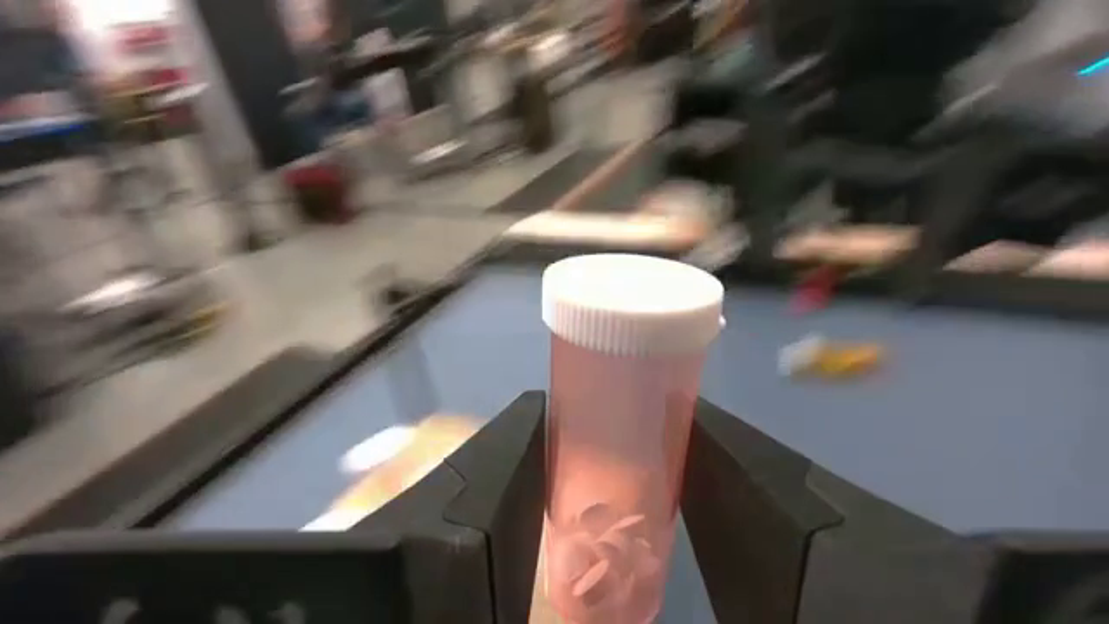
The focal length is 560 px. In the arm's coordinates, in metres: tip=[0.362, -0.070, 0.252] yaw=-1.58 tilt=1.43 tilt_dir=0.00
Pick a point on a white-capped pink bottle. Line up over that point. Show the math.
White-capped pink bottle: pixel (626, 441)
Where the gripper would land: (611, 415)
Error right in the picture ≈ 0.001 m
Error up in the picture ≈ -0.021 m
Picture right, in the arm's axes = (cos(yaw), sin(yaw)) = (cos(-1.58), sin(-1.58)) = (-0.009, -1.000)
Picture up, in the arm's axes = (-sin(yaw), cos(yaw)) = (1.000, -0.009)
Move = error right * picture right + error up * picture up = 0.001 * (-0.009, -1.000) + (-0.021) * (1.000, -0.009) = (-0.021, -0.001) m
Target = tip + move = (0.362, -0.070) + (-0.021, -0.001) = (0.341, -0.071) m
Distance to move = sqrt((-0.021)^2 + (-0.001)^2) = 0.021 m
Lined up to begin with (within 0.02 m)? 0.021 >= 0.02, so no
